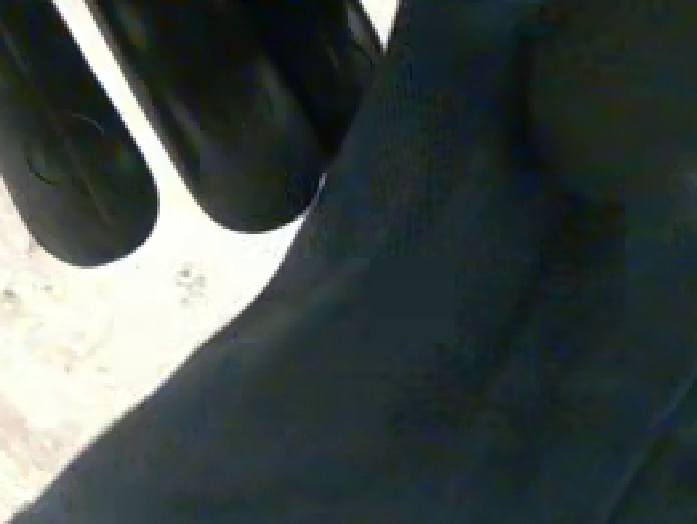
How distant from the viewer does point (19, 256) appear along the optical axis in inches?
28.93

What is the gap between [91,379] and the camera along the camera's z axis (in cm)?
76.1

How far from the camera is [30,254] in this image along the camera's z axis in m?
0.739

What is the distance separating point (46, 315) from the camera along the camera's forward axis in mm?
743

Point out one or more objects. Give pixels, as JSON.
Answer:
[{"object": "cloth", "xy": [583, 509]}]

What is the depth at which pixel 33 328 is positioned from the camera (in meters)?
0.738
